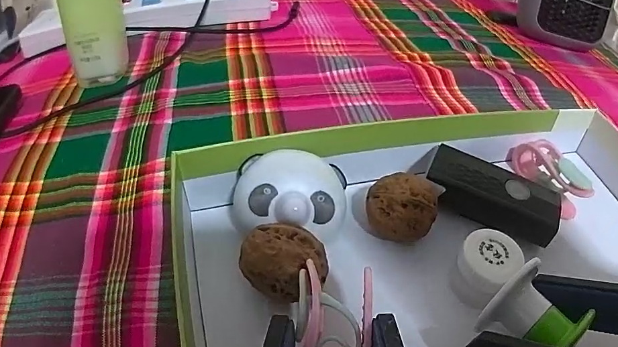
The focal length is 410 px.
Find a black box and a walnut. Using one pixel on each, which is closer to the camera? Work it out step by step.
Black box: pixel (494, 193), depth: about 17.0 cm
Walnut: pixel (281, 260), depth: about 13.6 cm
Comparison: 13.6 < 17.0
Closer: walnut
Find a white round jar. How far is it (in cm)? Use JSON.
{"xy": [486, 266], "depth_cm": 14.7}
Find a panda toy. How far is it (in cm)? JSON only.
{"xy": [290, 202], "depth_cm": 15.6}
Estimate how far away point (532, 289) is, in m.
0.125
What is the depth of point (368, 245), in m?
0.174
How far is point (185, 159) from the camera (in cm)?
15.9
